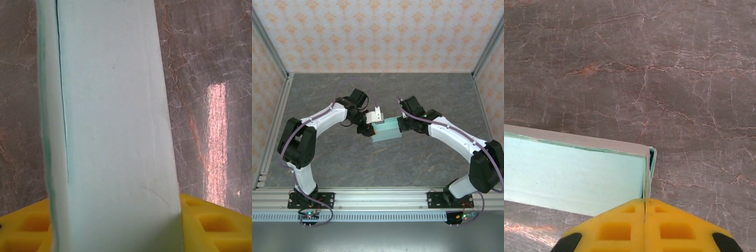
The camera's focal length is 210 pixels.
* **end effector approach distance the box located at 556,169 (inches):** 0.7
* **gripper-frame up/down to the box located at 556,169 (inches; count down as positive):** -0.3
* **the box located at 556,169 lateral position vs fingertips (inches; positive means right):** -1.8
